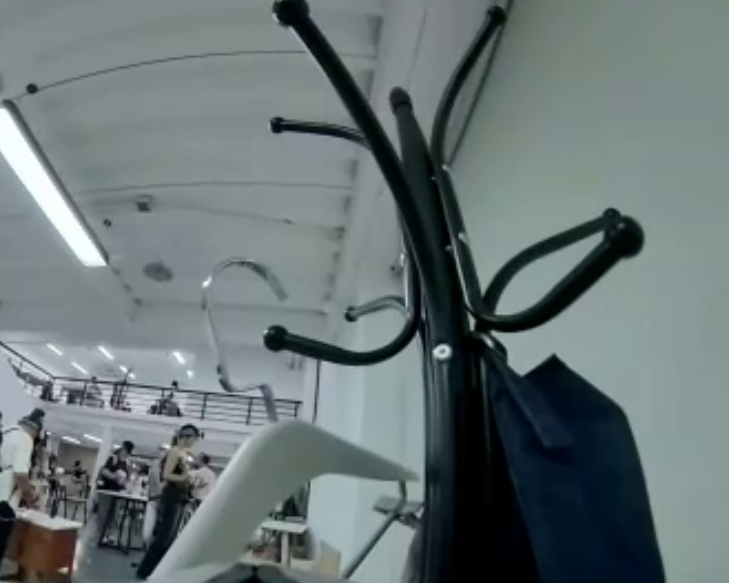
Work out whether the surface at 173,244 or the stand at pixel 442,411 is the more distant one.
the surface at 173,244

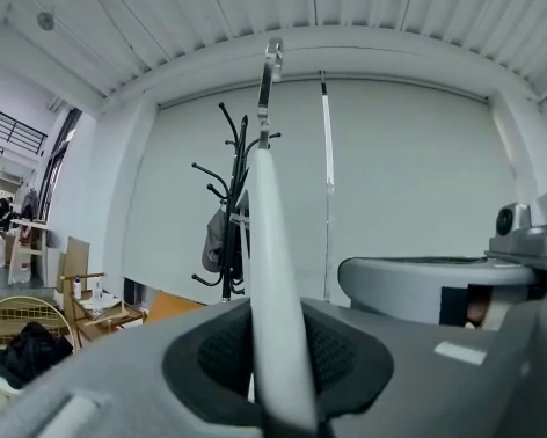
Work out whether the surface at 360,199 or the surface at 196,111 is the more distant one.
the surface at 196,111

